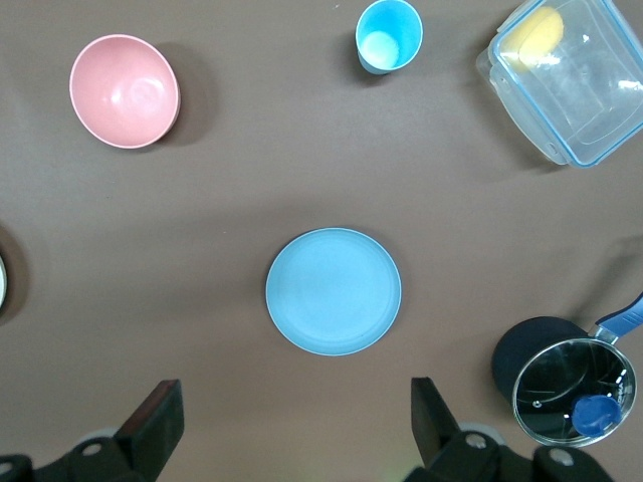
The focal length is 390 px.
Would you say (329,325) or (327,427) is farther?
(327,427)

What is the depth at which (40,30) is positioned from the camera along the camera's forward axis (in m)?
0.52

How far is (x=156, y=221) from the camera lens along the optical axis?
576 millimetres

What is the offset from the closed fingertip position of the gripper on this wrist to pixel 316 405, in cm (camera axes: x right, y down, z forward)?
(-0.1, 20.9, 47.7)

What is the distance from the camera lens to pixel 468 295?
1.963ft

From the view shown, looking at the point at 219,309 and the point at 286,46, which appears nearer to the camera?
the point at 286,46

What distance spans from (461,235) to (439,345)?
7.11 inches

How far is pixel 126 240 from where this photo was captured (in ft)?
1.91

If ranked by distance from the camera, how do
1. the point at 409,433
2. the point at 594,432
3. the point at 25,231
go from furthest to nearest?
the point at 409,433
the point at 25,231
the point at 594,432

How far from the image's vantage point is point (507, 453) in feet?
0.34

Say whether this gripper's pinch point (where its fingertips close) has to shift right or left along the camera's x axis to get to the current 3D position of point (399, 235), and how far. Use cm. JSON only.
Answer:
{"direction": "right", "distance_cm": 12.3}

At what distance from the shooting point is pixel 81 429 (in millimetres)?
651

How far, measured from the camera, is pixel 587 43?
474 millimetres

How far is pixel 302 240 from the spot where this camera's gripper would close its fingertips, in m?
0.41

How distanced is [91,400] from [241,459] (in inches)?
10.60

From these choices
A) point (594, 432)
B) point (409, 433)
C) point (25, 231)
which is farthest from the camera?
point (409, 433)

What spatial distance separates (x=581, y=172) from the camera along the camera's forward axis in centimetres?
55.6

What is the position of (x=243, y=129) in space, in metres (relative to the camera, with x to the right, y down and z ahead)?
(-0.113, -0.160, 0.547)

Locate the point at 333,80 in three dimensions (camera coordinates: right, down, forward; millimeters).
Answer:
(12, -222, 532)

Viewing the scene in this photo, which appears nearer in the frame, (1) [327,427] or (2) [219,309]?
(2) [219,309]

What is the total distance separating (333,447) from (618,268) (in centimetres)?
53.6

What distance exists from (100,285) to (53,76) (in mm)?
305

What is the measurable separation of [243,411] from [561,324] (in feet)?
1.69

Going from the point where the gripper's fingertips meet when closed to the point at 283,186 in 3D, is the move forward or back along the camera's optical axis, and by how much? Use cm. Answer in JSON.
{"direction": "forward", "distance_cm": 40.1}

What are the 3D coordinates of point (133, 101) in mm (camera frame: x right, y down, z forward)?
(-261, -193, 528)

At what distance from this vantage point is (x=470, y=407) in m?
0.64

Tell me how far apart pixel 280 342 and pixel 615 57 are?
595mm
